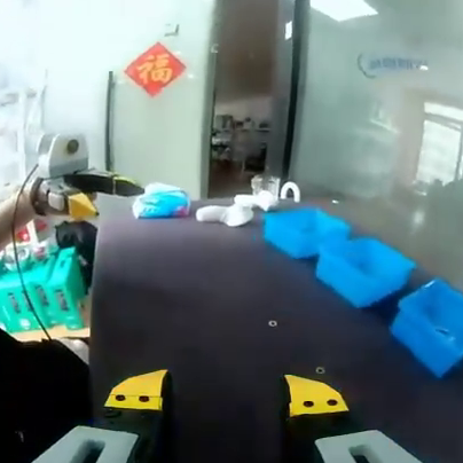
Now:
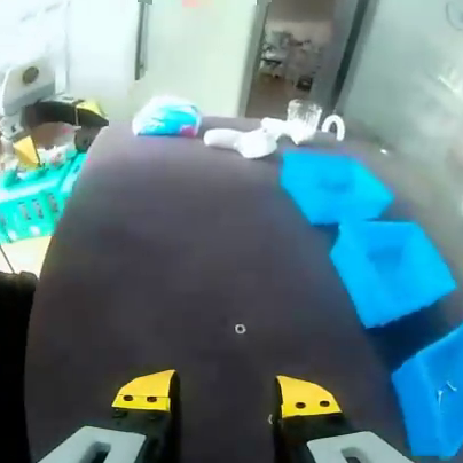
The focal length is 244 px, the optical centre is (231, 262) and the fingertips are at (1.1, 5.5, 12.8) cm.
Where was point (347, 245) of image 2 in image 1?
[327, 259]
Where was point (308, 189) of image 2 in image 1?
[288, 234]
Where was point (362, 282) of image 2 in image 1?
[347, 278]
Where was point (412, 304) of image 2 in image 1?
[388, 283]
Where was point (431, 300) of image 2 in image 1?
[403, 278]
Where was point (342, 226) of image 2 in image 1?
[320, 251]
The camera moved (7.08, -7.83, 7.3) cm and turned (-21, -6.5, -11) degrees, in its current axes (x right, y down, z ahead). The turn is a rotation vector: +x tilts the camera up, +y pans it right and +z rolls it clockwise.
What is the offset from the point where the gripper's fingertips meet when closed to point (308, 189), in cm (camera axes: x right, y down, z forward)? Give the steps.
Same point in image 1: (288, 234)
Lens distortion: too large to triangulate
Estimated depth ≈ 30.6 cm
Right of the camera ≈ 10.3 cm
Down from the camera ≈ -9.8 cm
Offset = (right, down, depth) - fingertips = (10.3, -9.8, 30.6) - (1.1, 5.5, 12.8) = (9.2, -15.3, 17.8) cm
Between the fingers? no
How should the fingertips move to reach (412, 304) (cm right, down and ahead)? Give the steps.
Same point in image 1: (388, 283)
Lens distortion: significant, but it mostly cancels in the depth
With the camera's turn undone = (388, 283) rotated by (21, 6.5, 11) degrees = (434, 226)
Parallax in y = 226 - 304 = -78 px
Pixels from centre = 226 - 262 = -36 px
Depth = (focal length · move down - pixels from centre · move ahead) / parallax = (244 · (-7.83) - (-36) · 7.3) / (-78) = (-1910.52 - (-262.8)) / (-78) = -1647.72 / (-78) = 21.1 cm
Right of the camera ≈ 19.8 cm
Down from the camera ≈ 4.6 cm
Offset = (right, down, depth) - fingertips = (19.8, 4.6, 21.1) - (1.1, 5.5, 12.8) = (18.7, -0.9, 8.3) cm
Between the fingers? no
